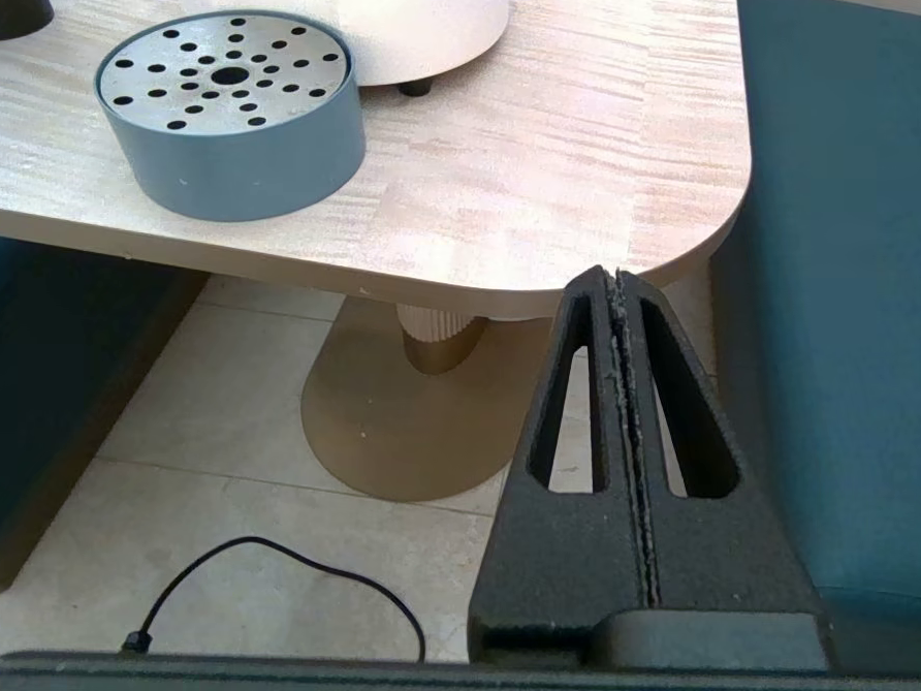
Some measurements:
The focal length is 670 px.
> Give your best guess for how wide the round blue-grey drip tray is. Answer in centimeters. Roughly is fine.
11 centimetres
> Depth reading at the round blue-grey drip tray? Answer in centimeters. Roughly is fine.
30 centimetres
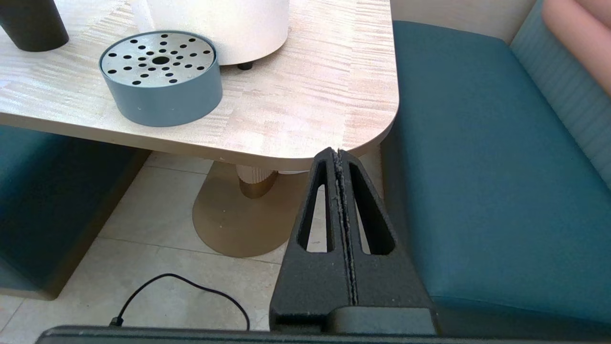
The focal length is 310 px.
> Give your best guess for how wide the drip tray is. Answer in centimeters. Roughly is fine.
11 centimetres
> Depth reading at the drip tray? Answer in centimeters. Roughly is fine.
31 centimetres
